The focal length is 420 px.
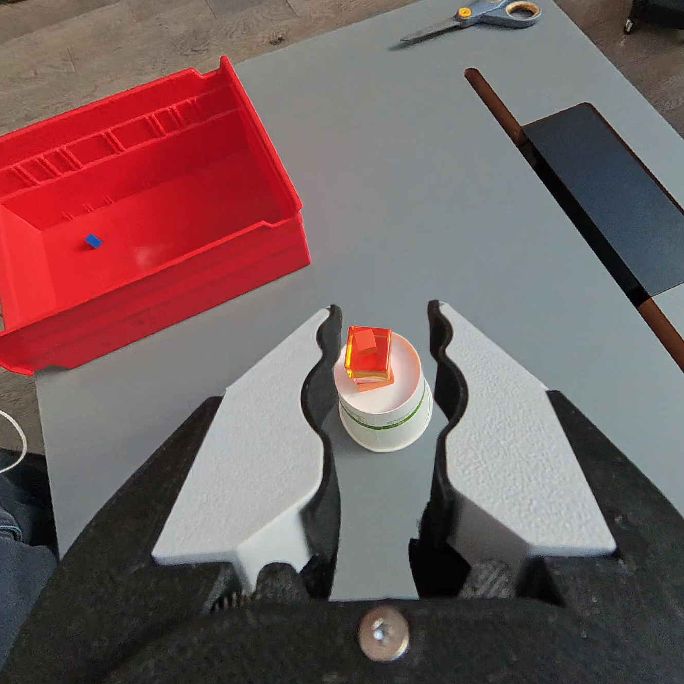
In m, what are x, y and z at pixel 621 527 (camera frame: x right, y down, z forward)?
(0.045, 0.029, 0.061)

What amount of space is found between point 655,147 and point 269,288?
47.4 cm

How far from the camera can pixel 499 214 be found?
44.6 cm

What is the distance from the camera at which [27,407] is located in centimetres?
131.2

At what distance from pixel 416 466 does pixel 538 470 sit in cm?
31.1

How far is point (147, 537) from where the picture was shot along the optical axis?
69 millimetres

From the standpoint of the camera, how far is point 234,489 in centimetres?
7.5

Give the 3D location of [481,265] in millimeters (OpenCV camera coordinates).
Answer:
(152, -81, 427)

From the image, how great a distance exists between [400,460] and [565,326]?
0.210 meters

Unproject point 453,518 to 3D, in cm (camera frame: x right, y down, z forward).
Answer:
(2.0, 3.0, 6.9)

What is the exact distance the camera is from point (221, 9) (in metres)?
1.862

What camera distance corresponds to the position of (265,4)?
1.839 metres

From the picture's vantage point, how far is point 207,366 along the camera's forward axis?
0.435m

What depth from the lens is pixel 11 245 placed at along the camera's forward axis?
0.470 metres

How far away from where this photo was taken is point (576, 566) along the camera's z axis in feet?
0.187
